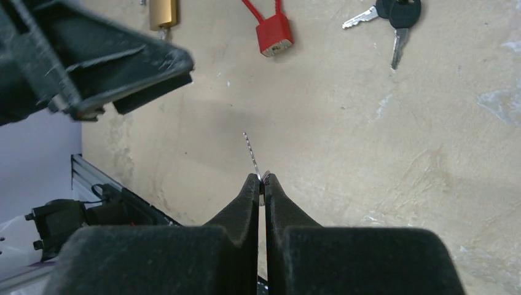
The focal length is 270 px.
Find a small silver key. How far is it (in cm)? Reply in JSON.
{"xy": [400, 32], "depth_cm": 21.6}
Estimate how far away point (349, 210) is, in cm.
25.9
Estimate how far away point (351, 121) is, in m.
0.25
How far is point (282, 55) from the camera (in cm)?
28.6
